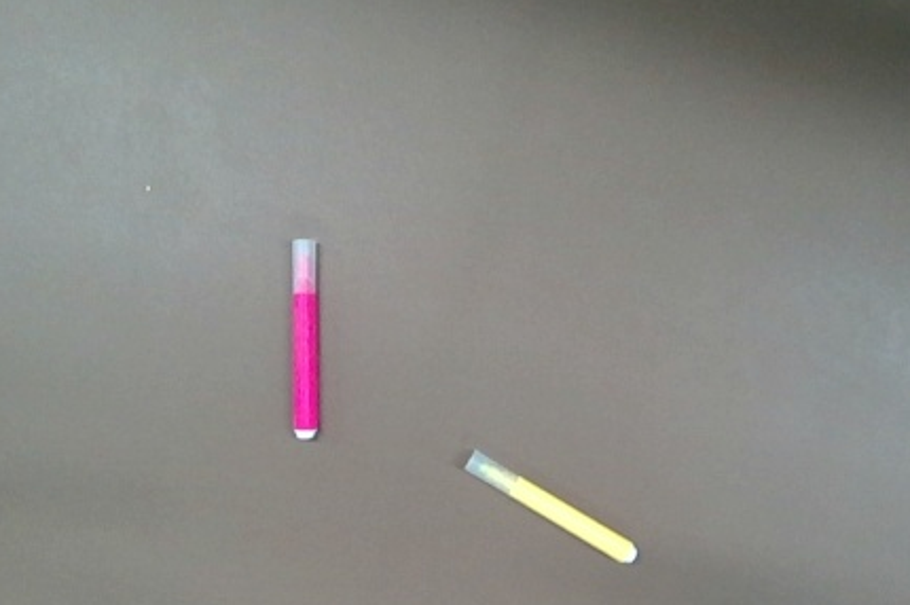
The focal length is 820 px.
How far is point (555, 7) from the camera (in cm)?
53.1
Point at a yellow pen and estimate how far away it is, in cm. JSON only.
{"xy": [500, 477], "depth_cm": 56.2}
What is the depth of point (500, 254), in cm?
54.9
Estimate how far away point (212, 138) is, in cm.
54.3
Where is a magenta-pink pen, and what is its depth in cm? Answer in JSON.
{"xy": [307, 248], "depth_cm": 54.6}
